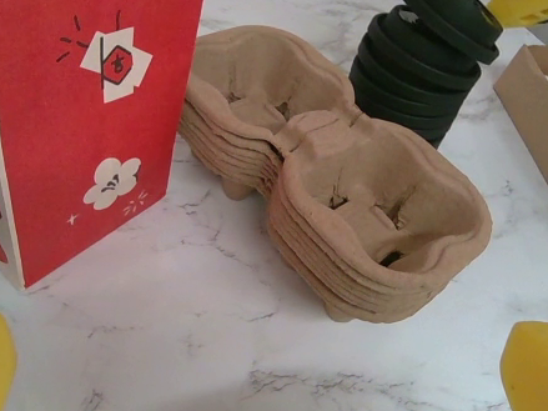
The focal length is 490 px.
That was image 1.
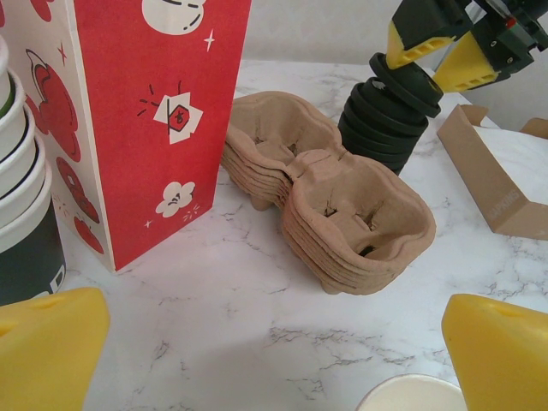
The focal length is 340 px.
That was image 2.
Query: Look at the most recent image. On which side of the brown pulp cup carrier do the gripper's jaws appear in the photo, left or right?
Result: left
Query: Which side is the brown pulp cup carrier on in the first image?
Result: right
